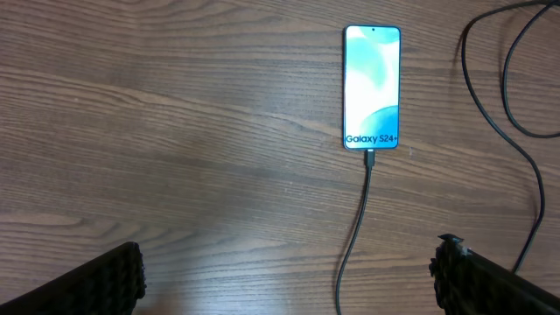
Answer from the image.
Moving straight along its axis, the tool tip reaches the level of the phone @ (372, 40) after 31.9 cm.
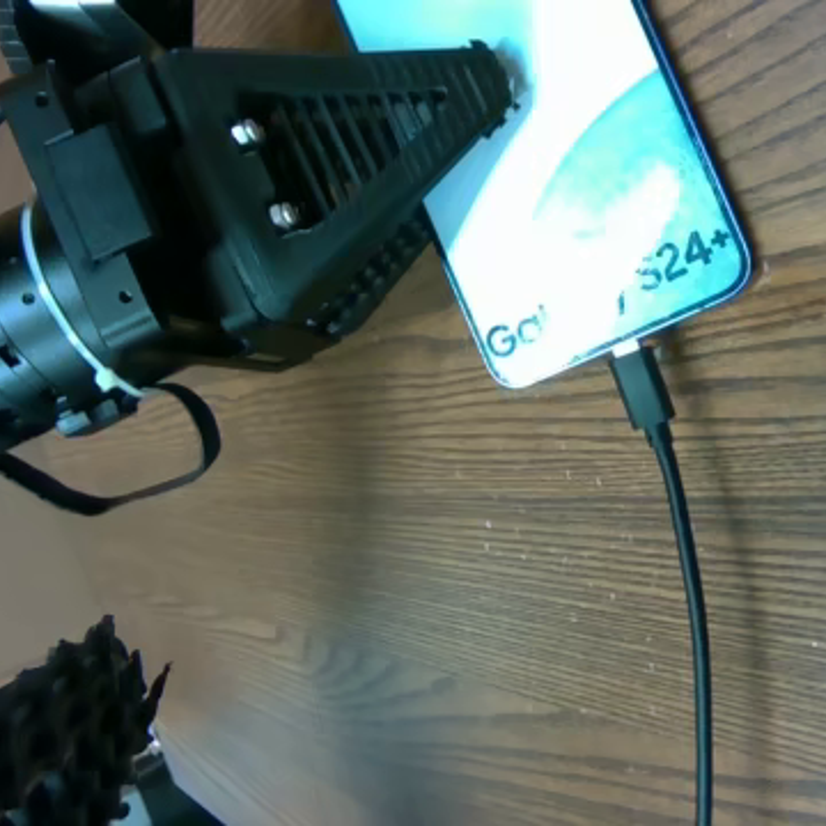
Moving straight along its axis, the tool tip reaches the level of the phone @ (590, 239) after 13.1 cm.
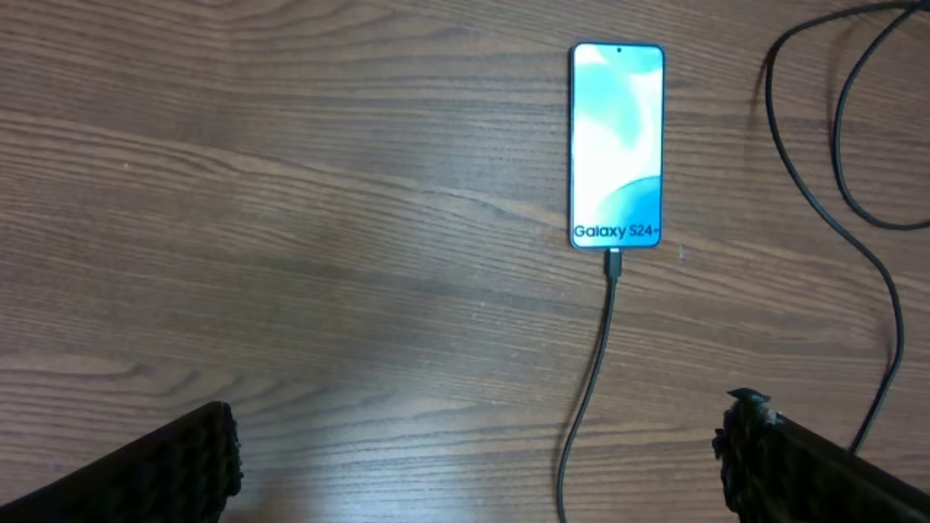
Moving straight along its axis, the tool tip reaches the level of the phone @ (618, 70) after 31.9 cm.
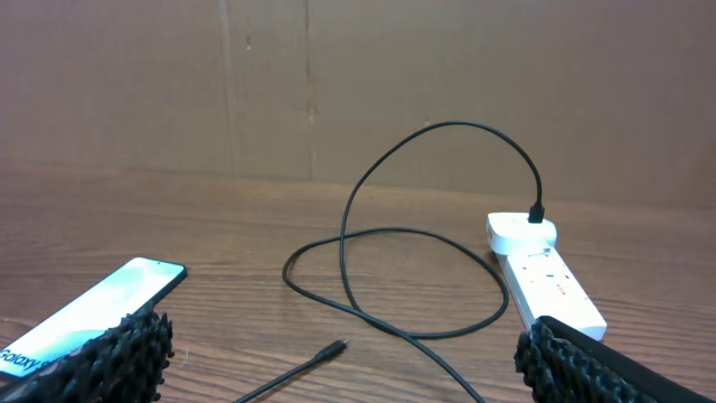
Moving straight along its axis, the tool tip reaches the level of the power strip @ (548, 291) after 20.6 cm.
